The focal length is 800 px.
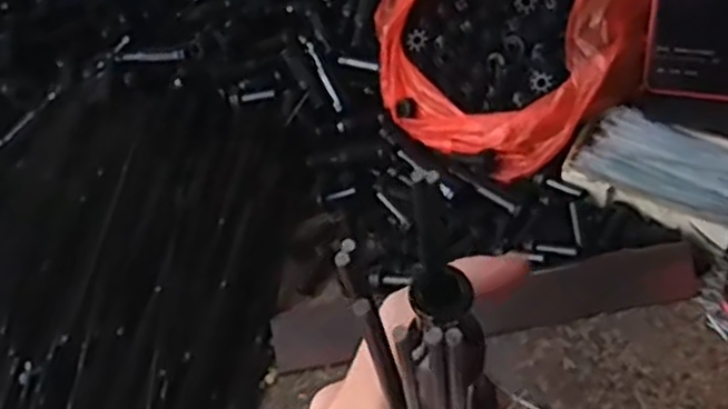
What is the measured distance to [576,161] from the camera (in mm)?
596

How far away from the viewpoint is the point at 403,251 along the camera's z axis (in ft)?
1.924

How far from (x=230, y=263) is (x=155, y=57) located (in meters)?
0.242

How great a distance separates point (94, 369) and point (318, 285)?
16.1 centimetres

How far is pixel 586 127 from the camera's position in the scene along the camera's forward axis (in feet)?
2.062

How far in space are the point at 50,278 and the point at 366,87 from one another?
28.8 cm

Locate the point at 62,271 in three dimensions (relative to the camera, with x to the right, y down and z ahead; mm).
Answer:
(-212, 45, 583)

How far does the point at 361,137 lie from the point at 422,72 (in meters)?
0.074

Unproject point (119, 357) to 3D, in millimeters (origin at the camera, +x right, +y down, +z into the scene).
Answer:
(-157, 96, 536)

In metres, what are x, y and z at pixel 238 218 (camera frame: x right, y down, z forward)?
(-0.091, 0.008, 0.595)

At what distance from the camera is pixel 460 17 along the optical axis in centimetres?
66.7

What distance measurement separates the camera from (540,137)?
0.593m

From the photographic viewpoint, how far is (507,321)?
1.785 feet

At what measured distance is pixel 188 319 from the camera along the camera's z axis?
1.793 ft

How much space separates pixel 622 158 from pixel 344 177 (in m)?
0.219

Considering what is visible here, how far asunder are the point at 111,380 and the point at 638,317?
0.345m

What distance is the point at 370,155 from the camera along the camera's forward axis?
2.117 feet

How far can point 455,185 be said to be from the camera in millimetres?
614
